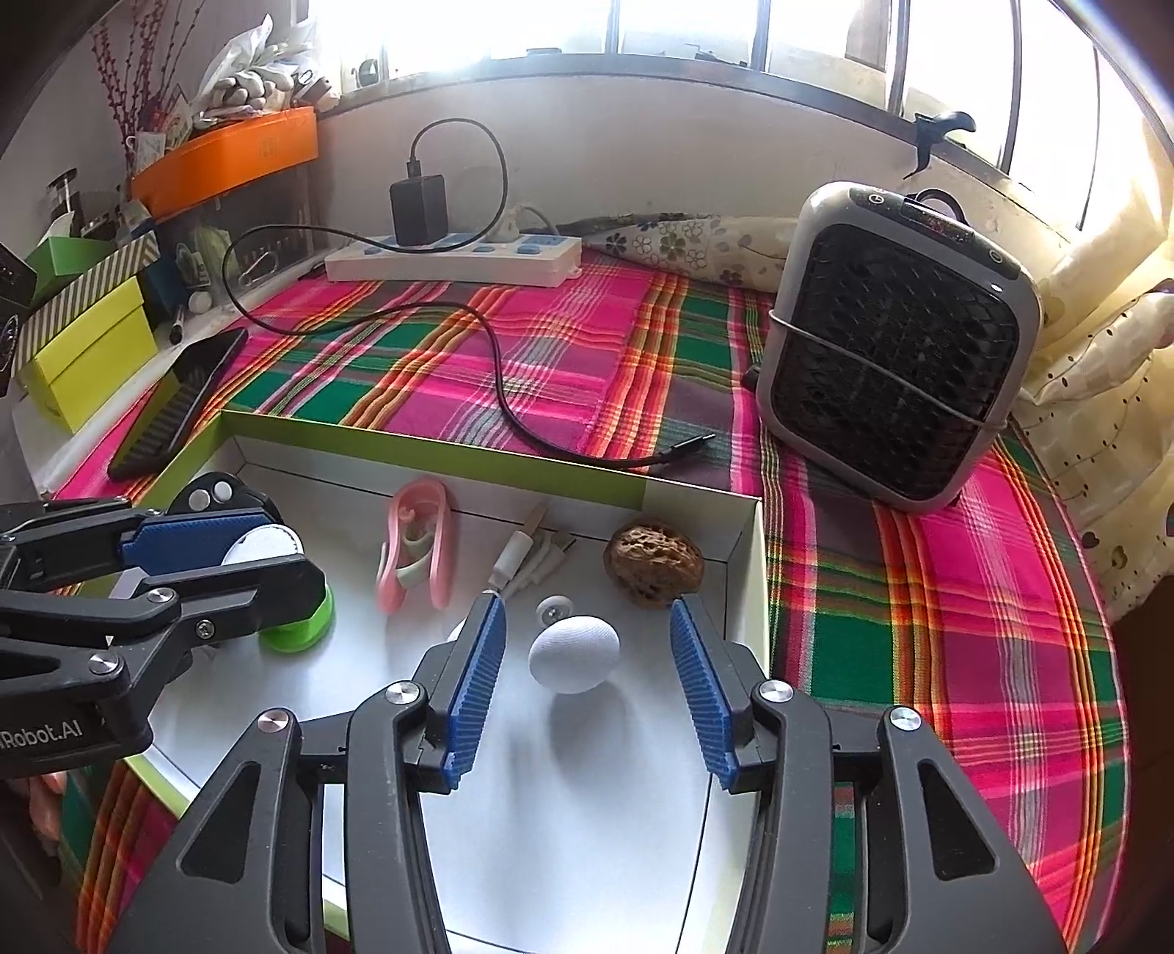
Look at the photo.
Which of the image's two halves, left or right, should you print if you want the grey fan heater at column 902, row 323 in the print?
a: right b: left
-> a
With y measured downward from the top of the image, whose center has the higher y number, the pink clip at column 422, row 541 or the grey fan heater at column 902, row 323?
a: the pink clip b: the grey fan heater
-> a
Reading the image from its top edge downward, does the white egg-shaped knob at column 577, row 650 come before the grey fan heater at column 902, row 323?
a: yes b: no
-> b
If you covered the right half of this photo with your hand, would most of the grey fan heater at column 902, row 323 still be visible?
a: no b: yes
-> a
